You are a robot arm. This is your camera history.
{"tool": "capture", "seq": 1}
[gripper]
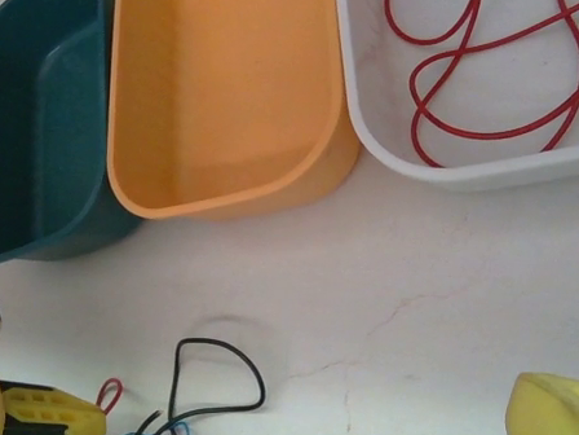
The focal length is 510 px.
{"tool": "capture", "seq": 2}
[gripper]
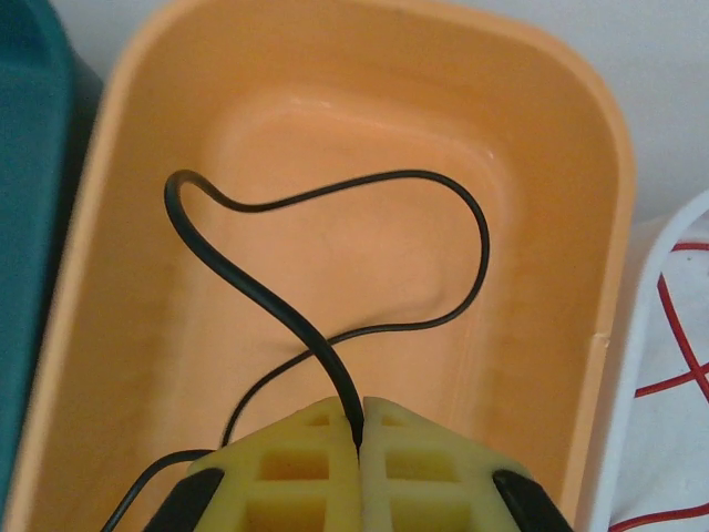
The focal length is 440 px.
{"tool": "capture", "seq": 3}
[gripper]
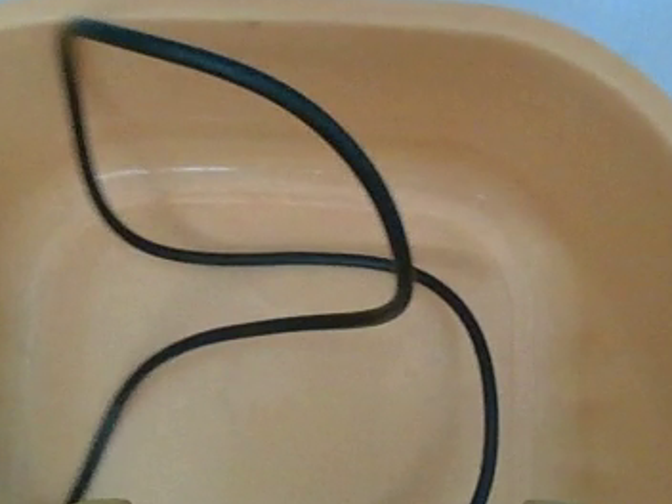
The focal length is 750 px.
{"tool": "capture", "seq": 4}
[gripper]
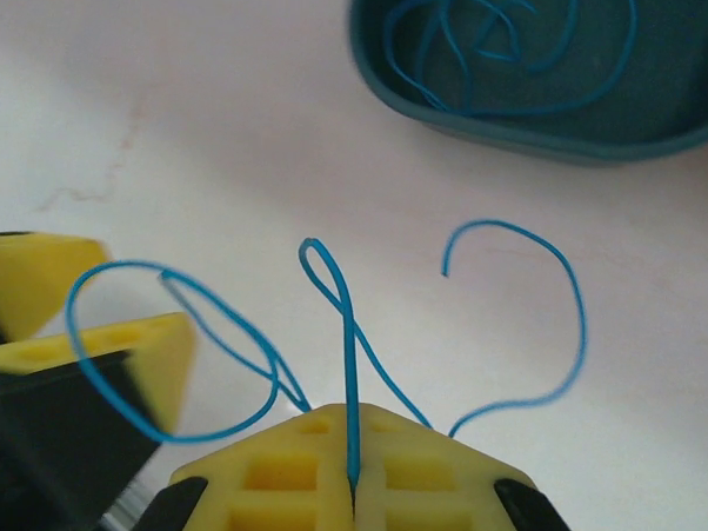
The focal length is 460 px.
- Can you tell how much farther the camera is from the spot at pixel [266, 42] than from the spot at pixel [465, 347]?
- Roughly 4.6 centimetres
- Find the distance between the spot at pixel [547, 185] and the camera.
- Roughly 23.6 centimetres
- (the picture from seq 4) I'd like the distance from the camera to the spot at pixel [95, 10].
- Roughly 34.0 centimetres
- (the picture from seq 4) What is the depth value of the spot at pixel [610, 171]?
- Roughly 22.7 centimetres
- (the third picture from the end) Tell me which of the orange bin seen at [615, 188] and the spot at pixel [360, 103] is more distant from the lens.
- The spot at pixel [360, 103]
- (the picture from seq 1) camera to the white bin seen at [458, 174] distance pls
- Roughly 22.1 centimetres
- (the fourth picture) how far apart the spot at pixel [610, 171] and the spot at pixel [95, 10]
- Roughly 37.0 centimetres
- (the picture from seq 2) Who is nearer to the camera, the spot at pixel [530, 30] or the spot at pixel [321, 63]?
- The spot at pixel [530, 30]
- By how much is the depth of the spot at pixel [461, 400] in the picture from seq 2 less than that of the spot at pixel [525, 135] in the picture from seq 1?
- 8.3 centimetres
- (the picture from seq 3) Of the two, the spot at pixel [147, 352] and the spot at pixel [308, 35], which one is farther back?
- The spot at pixel [147, 352]
